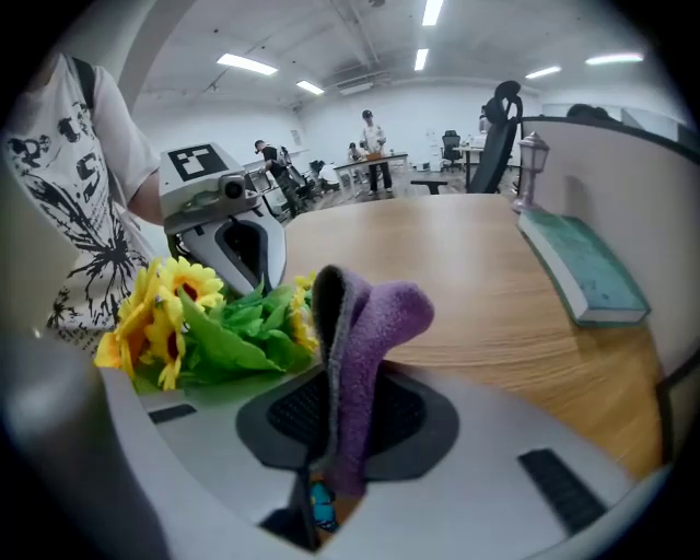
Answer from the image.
Point (372, 209) appears at a camera distance of 45.7cm.
Relative to the camera, point (220, 225) sits at a depth of 13.2cm.
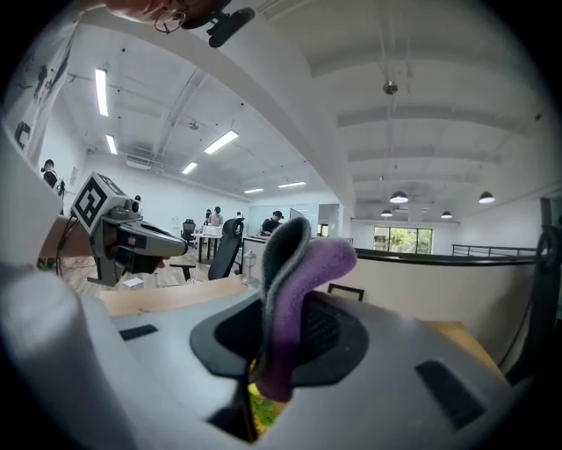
Point (229, 162) appears at a camera distance of 452.6cm.
Relative to the camera, point (188, 278) sits at a depth of 109.1cm.
